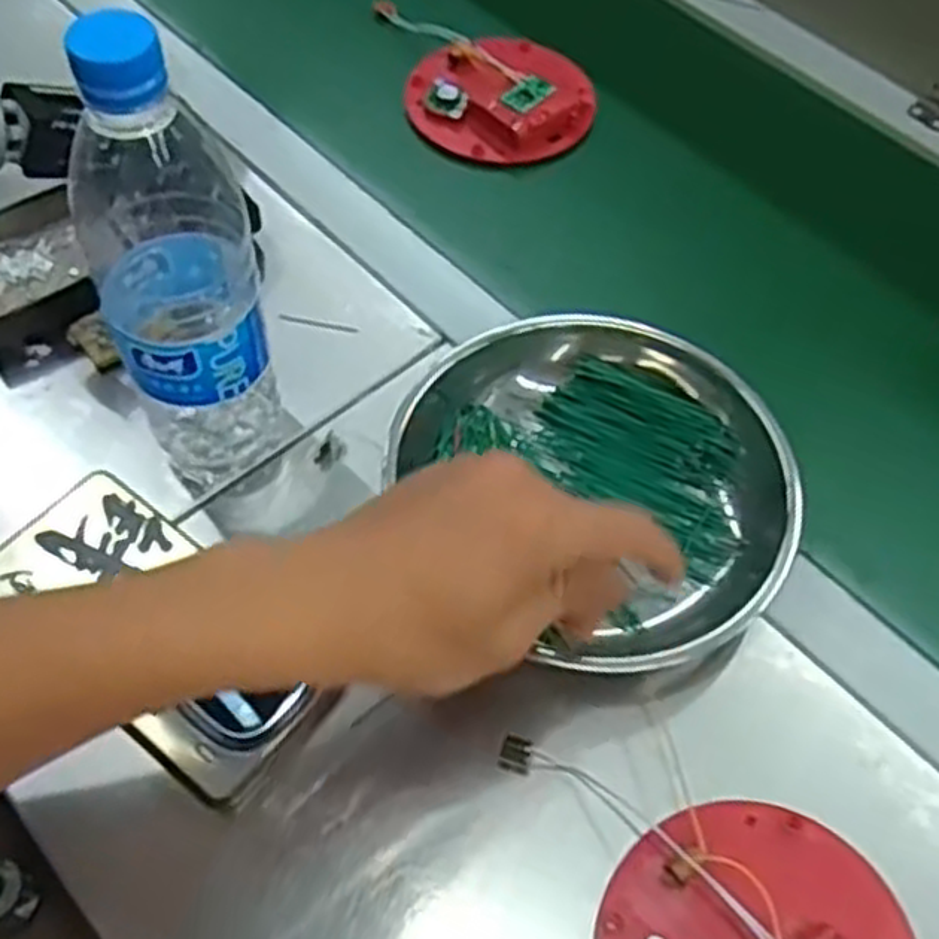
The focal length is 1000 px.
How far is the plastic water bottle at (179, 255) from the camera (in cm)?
41.8
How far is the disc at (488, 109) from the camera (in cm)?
65.8
